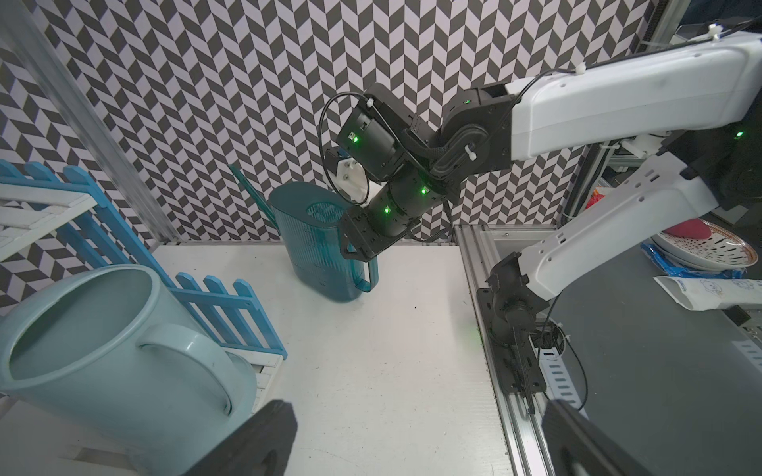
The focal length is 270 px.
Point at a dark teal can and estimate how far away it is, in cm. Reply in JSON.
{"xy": [317, 242], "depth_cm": 42.7}
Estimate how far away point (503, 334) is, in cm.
41.9
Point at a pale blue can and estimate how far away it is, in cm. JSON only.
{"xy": [103, 349], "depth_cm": 19.6}
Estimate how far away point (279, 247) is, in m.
0.61
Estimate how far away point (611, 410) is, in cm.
38.7
